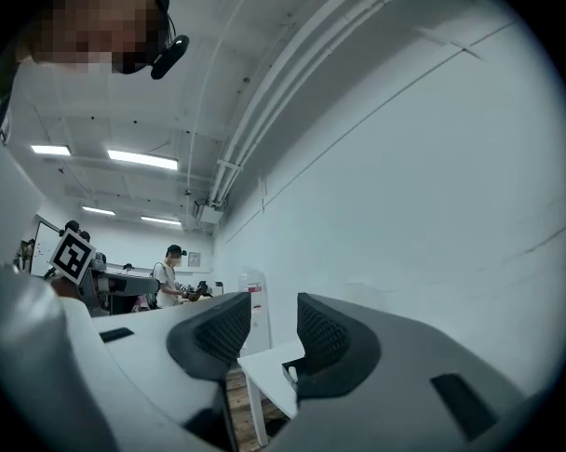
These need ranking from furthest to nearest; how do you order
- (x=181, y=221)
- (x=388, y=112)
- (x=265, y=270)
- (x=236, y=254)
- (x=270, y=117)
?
1. (x=181, y=221)
2. (x=236, y=254)
3. (x=265, y=270)
4. (x=270, y=117)
5. (x=388, y=112)

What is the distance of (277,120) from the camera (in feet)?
6.499

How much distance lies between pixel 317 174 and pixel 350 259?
2.479ft

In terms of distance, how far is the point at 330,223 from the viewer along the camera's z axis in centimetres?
101.4

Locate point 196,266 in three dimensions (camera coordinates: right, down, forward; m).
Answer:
(-3.562, 1.704, 5.134)

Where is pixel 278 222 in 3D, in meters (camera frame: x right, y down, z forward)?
(-0.048, -0.037, 1.596)

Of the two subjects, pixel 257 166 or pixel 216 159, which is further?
pixel 216 159

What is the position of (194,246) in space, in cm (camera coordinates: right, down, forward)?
(-377.6, 90.8, 530.9)

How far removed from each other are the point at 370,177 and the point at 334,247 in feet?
1.738

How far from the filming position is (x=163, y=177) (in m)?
2.838

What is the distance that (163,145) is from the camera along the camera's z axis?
2159mm

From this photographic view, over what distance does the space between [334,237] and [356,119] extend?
94.3cm

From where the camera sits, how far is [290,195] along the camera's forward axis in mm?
1474

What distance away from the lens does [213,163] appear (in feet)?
9.439

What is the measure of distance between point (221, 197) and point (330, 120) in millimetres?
2423

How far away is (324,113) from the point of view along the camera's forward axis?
1158 millimetres

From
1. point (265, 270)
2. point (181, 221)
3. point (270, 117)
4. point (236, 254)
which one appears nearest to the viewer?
point (270, 117)

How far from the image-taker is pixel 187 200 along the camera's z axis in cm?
339.1

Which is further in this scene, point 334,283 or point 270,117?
point 270,117

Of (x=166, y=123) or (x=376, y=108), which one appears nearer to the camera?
(x=376, y=108)

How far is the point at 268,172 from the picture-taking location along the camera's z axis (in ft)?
6.495

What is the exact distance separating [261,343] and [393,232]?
5.607ft

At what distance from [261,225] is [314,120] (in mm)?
1470
